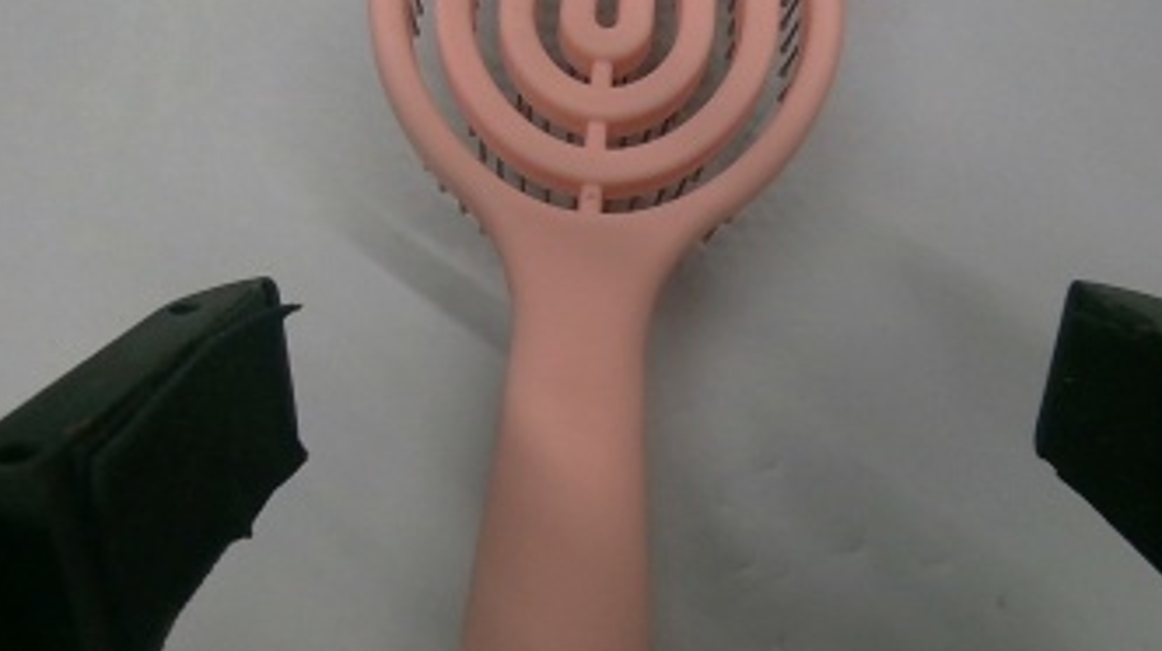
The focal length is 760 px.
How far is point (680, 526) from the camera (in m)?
0.125
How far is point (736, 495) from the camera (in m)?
0.127
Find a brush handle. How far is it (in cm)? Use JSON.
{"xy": [558, 596], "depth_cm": 9.6}
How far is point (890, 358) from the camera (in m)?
0.132
